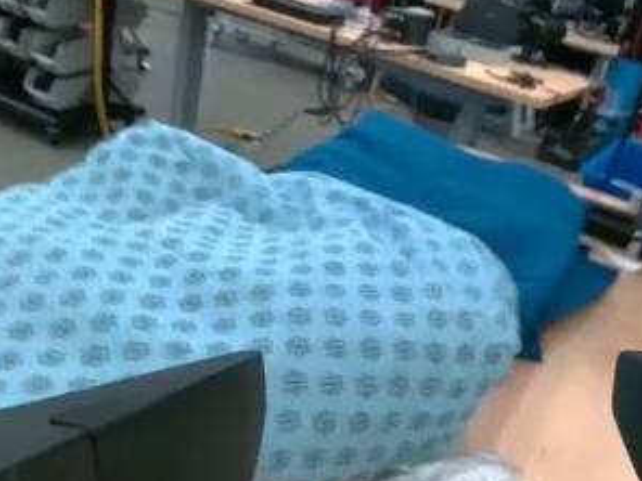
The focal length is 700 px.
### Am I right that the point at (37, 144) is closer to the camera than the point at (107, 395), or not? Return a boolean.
False

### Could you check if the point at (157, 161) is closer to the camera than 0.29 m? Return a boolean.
False

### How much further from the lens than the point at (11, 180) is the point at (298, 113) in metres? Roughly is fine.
1.0

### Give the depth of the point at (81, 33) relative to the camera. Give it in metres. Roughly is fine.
2.7

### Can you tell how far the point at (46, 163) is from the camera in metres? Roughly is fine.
2.6

